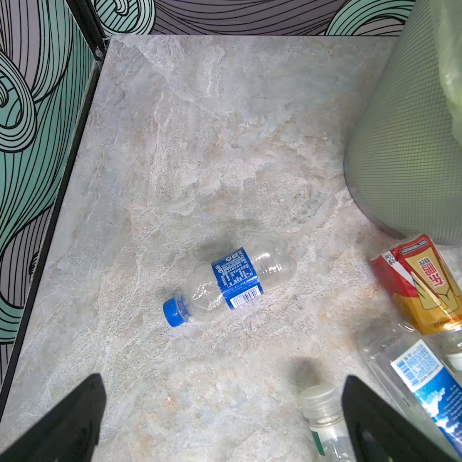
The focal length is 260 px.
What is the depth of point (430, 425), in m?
0.239
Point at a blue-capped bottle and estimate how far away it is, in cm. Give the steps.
Location: (224, 284)
Opposite edges: (165, 316), (287, 250)
Size in the image = √((287 - 165)² + (316 - 250)²) = 139 px
Real size ≈ 16.3 cm
Distance = focal length · real size / size in the image = 260 · 16.3 / 139 = 30.5 cm
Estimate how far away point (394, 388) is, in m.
0.264
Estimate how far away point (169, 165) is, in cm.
39.9
